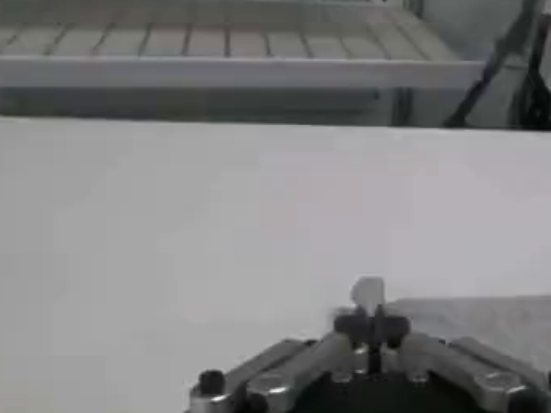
[request] distance camera the point at x=245, y=85
No need to be exact.
[reply] 730 mm
[request] Please compare the point at x=52, y=228 and the point at x=64, y=63 and say which is nearer to the camera.
[reply] the point at x=52, y=228
[request] Is the camera closer to the point at x=28, y=391 than to the point at x=511, y=37? (Y/N)
[reply] Y
[request] How far into the scene is the point at x=447, y=4, counting from the camera? No need to be exact.
[reply] 998 mm
[request] Looking at this photo, what's the depth of the point at x=322, y=239? No need to be exact.
[reply] 280 mm
